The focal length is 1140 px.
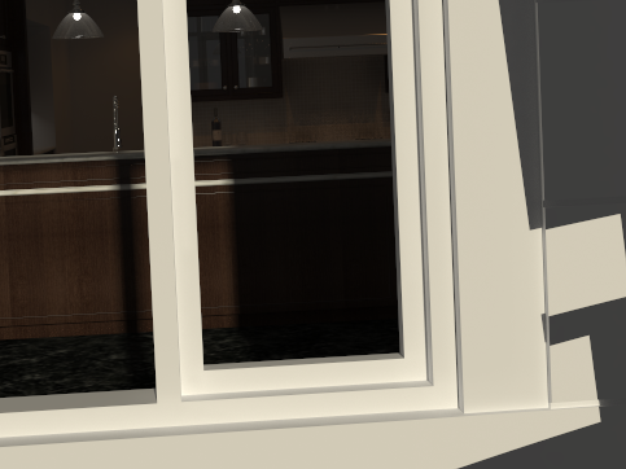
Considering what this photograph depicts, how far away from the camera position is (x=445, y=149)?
10.00ft

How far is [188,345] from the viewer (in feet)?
10.2

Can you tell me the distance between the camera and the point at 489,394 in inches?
122

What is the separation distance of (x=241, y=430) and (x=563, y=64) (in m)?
1.26

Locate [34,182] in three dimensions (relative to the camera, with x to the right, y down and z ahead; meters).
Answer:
(-1.66, -0.31, 6.75)

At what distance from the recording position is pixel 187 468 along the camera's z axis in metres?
3.00

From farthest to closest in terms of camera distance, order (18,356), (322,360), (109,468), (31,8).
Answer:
1. (31,8)
2. (18,356)
3. (322,360)
4. (109,468)

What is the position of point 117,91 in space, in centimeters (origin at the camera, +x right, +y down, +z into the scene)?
(-233, -170, 1343)

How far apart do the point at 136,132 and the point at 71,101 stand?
851 mm

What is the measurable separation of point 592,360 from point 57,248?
4358mm

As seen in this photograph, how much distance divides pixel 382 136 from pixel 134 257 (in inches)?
153

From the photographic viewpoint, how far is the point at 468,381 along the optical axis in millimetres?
3083

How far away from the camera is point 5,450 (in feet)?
9.64

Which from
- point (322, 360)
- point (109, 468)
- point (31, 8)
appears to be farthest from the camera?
point (31, 8)

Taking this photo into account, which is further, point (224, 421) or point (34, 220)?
point (34, 220)

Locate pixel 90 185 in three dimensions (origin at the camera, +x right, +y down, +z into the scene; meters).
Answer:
(-1.33, -0.29, 6.77)

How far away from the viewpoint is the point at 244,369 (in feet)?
10.3

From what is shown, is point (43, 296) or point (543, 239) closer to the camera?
point (543, 239)

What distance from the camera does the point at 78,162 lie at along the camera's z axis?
266 inches

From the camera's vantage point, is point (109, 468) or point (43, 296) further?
point (43, 296)

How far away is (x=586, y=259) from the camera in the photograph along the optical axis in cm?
306

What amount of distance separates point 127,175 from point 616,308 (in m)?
4.20

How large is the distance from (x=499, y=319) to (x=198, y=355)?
0.80 m
